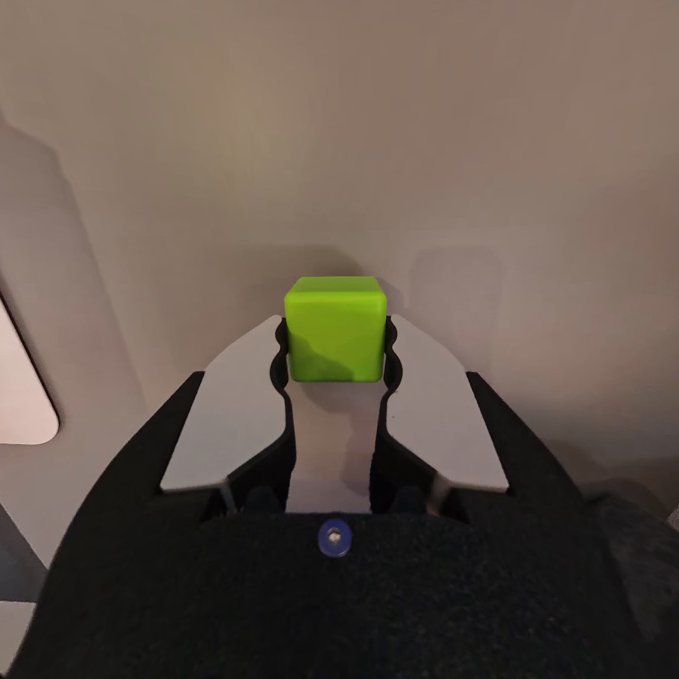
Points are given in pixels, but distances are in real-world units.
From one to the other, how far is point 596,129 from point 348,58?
11.7 cm

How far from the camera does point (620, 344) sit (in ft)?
0.570

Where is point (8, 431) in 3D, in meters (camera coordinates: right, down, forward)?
(-0.246, 0.068, 0.212)

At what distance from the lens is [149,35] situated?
0.400 ft

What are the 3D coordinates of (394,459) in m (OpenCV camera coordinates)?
(0.014, 0.029, 0.070)

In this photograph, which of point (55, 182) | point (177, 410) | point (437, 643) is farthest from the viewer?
point (55, 182)

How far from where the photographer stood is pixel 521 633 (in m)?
0.039

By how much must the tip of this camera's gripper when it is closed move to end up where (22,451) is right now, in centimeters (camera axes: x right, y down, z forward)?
(-25.1, 9.8, 8.3)

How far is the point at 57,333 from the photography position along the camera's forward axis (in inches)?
7.17

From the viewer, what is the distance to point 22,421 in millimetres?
207

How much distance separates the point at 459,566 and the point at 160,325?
0.628 feet

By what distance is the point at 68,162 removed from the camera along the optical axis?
0.467ft

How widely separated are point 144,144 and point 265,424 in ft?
0.503

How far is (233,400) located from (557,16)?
0.193 metres

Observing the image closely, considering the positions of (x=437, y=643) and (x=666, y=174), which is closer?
(x=437, y=643)

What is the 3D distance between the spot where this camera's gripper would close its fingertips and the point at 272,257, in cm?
5.4

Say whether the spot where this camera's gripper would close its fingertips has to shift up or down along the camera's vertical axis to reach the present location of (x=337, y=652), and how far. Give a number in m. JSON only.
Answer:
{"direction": "down", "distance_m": 0.051}

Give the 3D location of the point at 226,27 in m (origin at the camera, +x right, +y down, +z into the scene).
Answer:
(-0.047, -0.132, 0.120)

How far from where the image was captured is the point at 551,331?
0.564 ft

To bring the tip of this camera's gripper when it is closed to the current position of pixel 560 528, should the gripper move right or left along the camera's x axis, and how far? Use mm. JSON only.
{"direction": "right", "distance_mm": 43}

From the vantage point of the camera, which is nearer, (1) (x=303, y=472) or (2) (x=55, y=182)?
(2) (x=55, y=182)

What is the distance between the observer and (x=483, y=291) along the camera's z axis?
0.163m

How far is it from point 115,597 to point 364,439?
0.591ft

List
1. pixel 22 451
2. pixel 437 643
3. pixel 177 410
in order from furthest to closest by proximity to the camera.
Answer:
pixel 22 451 → pixel 177 410 → pixel 437 643

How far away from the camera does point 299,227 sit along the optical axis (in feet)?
0.499

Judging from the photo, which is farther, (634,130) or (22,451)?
(22,451)

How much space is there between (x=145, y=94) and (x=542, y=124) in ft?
0.598
